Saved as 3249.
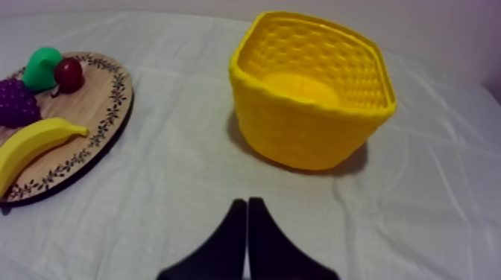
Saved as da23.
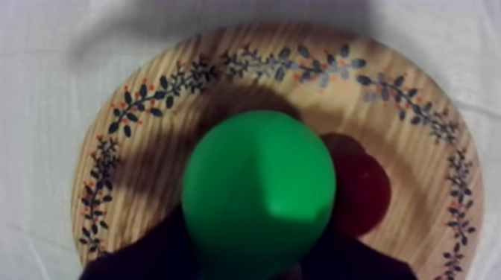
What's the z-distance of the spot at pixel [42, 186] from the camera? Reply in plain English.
About 18.2 cm from the camera.

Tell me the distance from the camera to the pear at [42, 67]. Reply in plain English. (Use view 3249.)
34.2 cm.

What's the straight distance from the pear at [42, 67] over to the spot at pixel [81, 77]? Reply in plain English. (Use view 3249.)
Somewhere around 7.1 cm.

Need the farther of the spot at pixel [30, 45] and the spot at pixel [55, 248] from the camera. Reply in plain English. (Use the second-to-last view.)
The spot at pixel [30, 45] sits farther back.

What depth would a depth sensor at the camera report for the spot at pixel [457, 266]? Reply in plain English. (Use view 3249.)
27.0 cm, roughly.

